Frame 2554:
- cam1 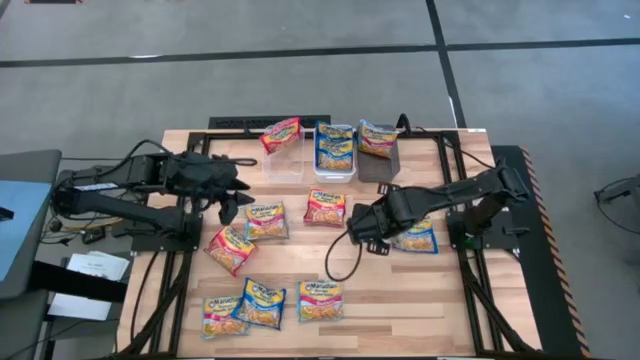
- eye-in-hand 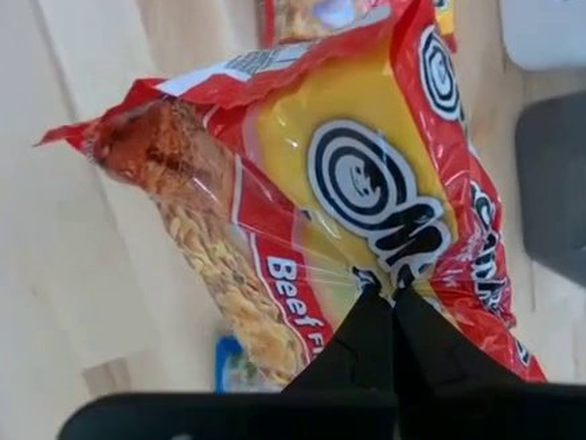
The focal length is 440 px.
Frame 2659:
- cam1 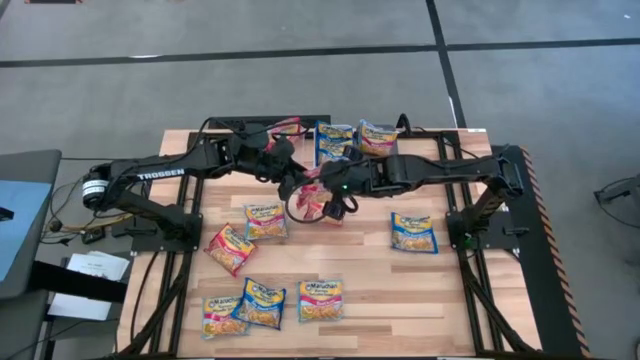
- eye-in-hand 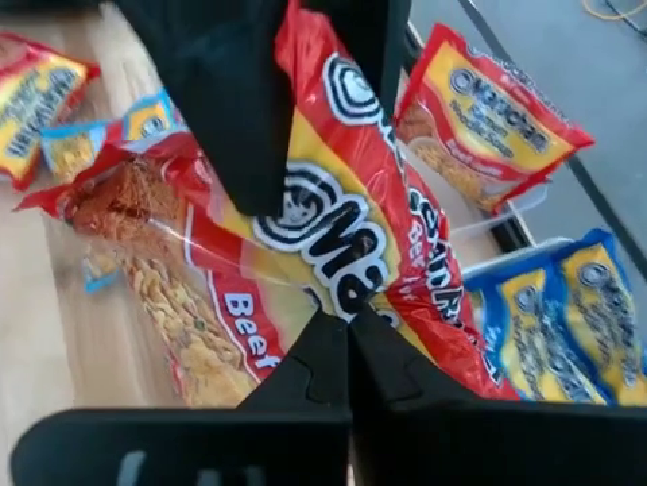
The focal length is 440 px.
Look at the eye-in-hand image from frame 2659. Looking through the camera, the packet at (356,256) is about 9.6 centimeters away.
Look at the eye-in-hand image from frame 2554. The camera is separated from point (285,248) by 10.8 centimeters.
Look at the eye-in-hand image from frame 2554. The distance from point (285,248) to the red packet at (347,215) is 2.1 centimeters.
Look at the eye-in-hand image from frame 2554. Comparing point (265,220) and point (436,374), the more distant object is point (265,220).
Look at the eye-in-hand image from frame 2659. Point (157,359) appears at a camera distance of 32.0 centimeters.
